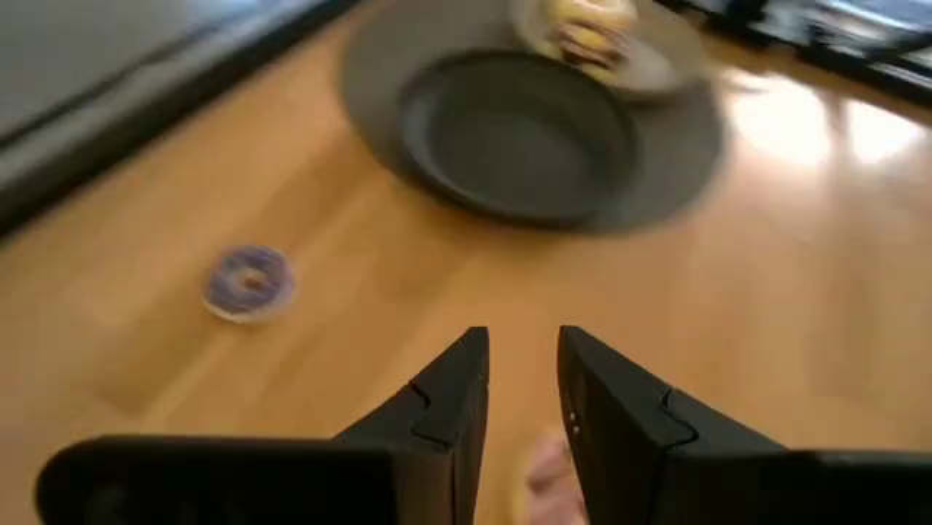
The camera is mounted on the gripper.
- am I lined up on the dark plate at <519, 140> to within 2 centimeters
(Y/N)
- N.
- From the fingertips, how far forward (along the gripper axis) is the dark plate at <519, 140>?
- About 0.314 meters.
